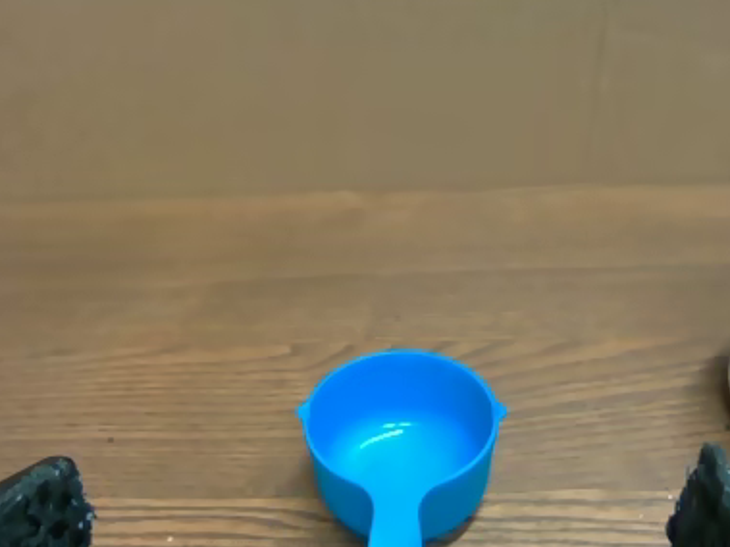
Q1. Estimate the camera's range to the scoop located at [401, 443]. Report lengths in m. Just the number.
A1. 0.316

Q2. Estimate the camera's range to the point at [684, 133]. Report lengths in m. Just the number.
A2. 0.571

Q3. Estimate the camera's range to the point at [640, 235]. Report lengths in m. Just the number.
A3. 0.499

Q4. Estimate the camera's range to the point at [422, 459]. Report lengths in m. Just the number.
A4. 0.307

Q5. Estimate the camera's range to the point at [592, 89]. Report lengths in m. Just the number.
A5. 0.558

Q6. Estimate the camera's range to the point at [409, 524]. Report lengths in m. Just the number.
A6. 0.227

